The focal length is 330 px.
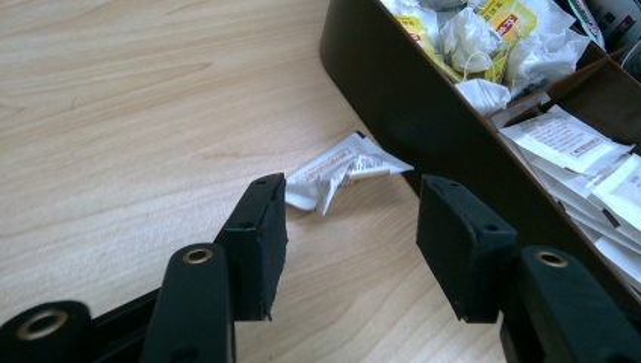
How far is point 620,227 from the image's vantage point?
0.154 metres

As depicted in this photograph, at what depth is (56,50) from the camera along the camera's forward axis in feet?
0.565

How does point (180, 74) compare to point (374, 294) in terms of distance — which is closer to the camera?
point (374, 294)

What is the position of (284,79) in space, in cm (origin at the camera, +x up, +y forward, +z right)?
(6.1, 19.6, -2.1)

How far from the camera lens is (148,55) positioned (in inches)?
7.20

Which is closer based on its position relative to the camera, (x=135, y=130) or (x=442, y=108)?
(x=442, y=108)

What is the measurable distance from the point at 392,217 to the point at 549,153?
91 mm

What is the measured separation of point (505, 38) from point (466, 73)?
51mm

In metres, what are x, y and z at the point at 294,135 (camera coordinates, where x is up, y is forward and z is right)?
(0.025, 0.180, -0.015)

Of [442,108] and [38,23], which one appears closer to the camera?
[442,108]

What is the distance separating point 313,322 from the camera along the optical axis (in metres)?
0.140

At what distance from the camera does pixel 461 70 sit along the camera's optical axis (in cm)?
17.4

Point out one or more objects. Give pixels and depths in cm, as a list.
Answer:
- compartment box (393, 99): 16.4 cm
- small white sachet (337, 173): 13.9 cm

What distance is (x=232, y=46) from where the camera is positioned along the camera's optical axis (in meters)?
0.199

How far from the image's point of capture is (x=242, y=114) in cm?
17.9

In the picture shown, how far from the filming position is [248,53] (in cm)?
19.9

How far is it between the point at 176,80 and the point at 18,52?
0.077m

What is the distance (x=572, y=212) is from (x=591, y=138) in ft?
0.176
